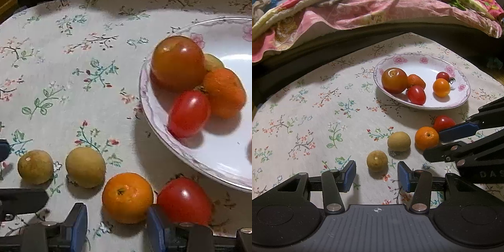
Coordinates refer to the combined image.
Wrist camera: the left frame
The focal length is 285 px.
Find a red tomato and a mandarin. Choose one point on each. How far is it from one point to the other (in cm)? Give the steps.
Red tomato: pixel (184, 200), depth ~ 15.7 cm
Mandarin: pixel (127, 197), depth ~ 16.5 cm
Gap in the image plane ~ 3.2 cm
Depth gap = 16.5 - 15.7 = 0.8 cm
Total distance = sqrt(gap in the image plane**2 + depth gap**2) = sqrt(3.2**2 + 0.8**2) = 3.3 cm
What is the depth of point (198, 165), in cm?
15.7
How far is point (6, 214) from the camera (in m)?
0.150
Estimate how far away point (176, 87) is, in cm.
20.2
